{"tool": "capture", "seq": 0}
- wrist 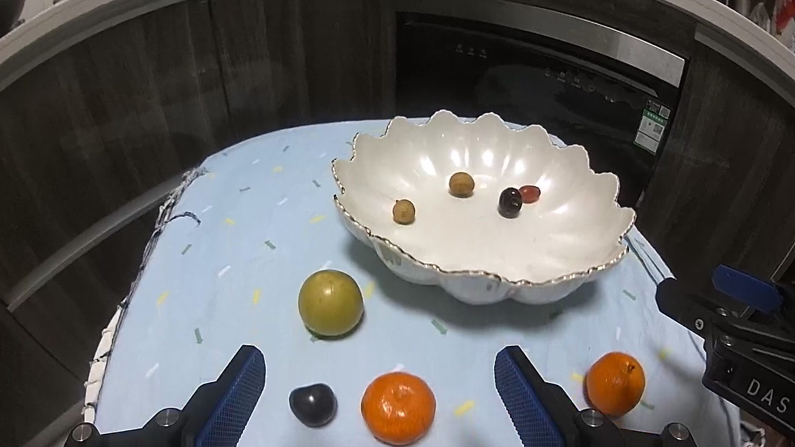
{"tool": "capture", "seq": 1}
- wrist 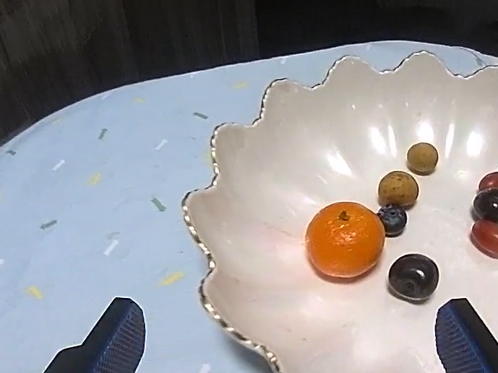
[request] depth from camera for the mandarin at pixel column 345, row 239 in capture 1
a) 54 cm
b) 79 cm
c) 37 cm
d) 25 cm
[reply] d) 25 cm
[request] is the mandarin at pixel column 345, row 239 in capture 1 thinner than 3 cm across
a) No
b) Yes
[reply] a) No
